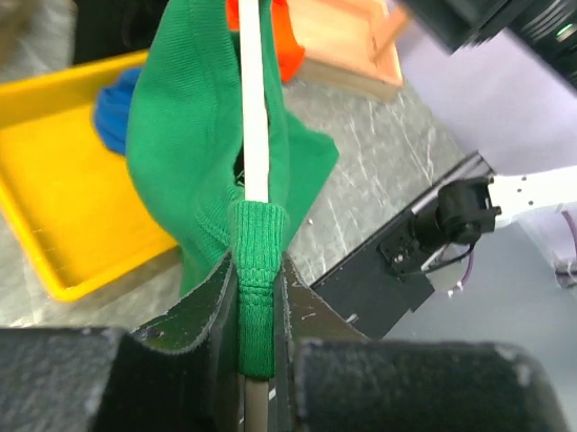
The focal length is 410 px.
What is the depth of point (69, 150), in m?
0.504
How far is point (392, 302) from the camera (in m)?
0.617
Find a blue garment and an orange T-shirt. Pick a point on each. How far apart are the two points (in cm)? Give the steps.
Blue garment: at (114, 103), depth ≈ 52.0 cm
Orange T-shirt: at (291, 59), depth ≈ 66.5 cm
Difference across the image ≈ 25.4 cm
Depth difference = 66.5 - 52.0 = 14.5 cm
Distance = √(difference across the image² + depth difference²) = √(25.4² + 14.5²) = 29.2 cm
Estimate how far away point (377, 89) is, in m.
0.768
